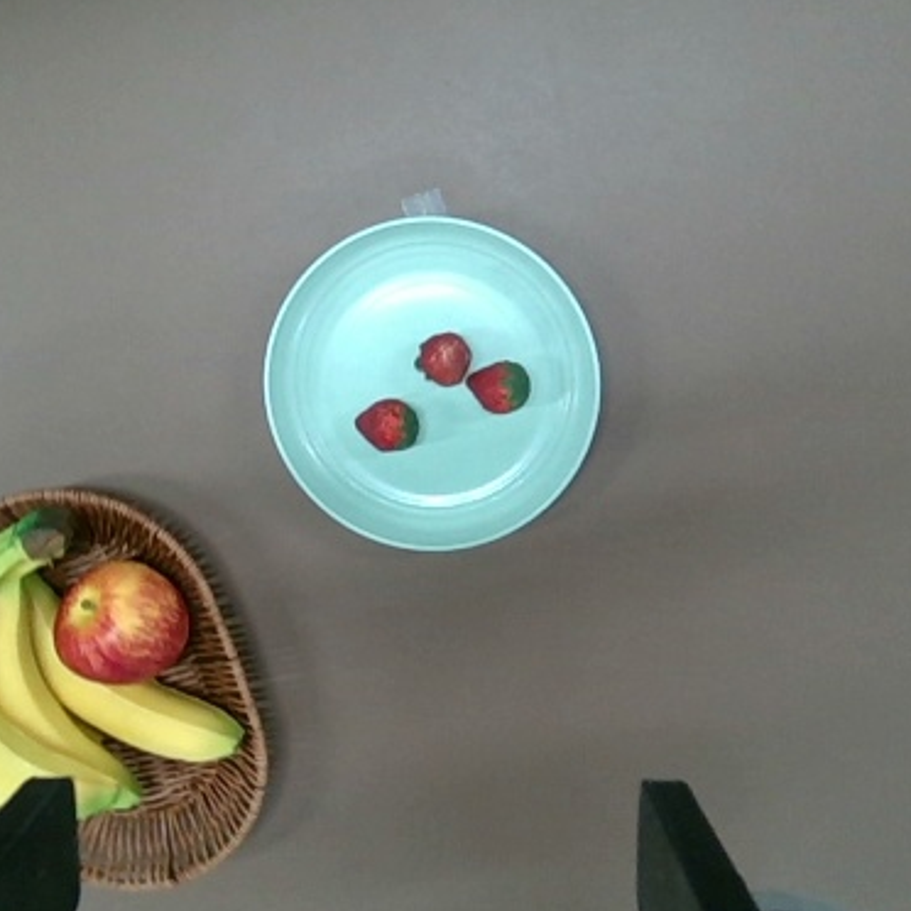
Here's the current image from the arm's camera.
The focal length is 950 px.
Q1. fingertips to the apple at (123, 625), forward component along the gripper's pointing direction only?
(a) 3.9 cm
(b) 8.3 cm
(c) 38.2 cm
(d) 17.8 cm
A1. c

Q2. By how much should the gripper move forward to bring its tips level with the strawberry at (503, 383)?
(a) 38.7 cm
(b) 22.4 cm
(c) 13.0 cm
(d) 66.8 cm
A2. a

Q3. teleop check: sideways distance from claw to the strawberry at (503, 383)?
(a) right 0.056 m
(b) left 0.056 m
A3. a

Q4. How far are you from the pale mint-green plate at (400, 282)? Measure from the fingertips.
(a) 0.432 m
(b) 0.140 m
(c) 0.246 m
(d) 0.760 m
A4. a

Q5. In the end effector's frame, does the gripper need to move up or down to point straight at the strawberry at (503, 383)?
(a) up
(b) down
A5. a

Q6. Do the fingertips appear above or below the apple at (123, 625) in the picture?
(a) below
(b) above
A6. a

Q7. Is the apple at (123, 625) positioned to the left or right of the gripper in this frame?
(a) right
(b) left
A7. b

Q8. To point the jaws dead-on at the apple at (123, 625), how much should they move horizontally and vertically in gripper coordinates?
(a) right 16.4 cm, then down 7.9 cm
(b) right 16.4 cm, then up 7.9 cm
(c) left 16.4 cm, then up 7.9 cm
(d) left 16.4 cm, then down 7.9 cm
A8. d

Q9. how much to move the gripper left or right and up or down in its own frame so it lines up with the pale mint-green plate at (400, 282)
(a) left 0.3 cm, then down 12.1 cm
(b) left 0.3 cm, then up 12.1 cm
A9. b

